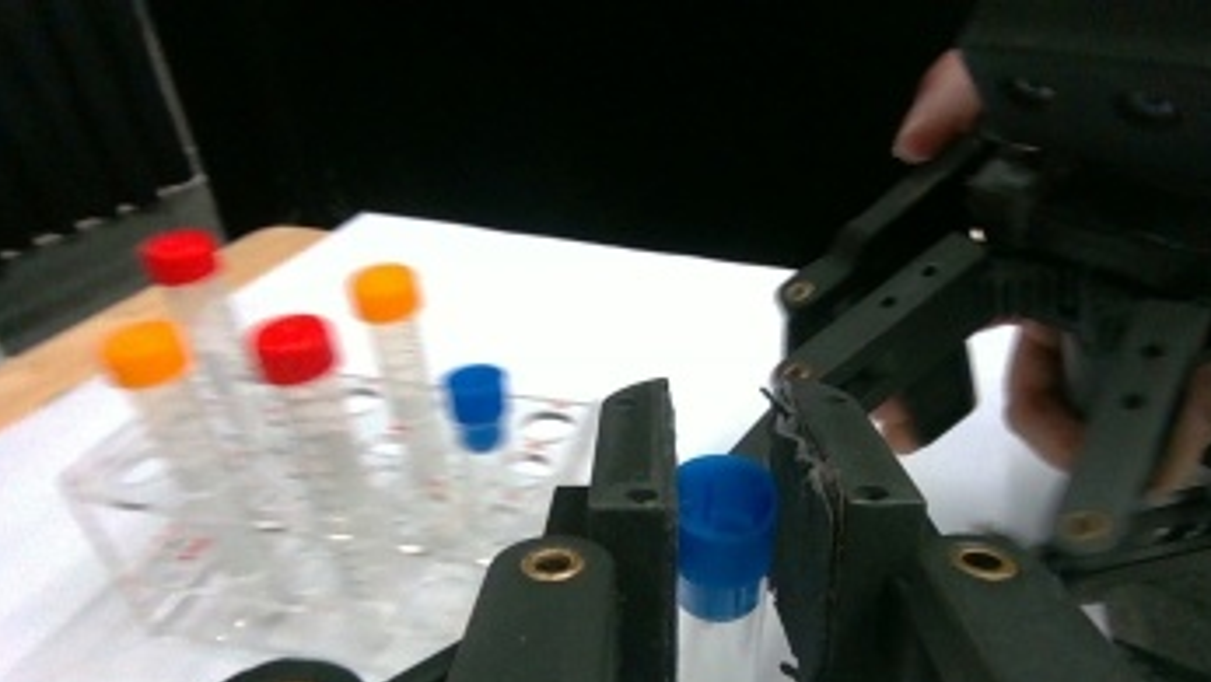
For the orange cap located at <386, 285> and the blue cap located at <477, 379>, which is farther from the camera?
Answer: The orange cap
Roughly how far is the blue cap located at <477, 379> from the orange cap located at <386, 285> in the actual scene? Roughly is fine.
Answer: 2 inches
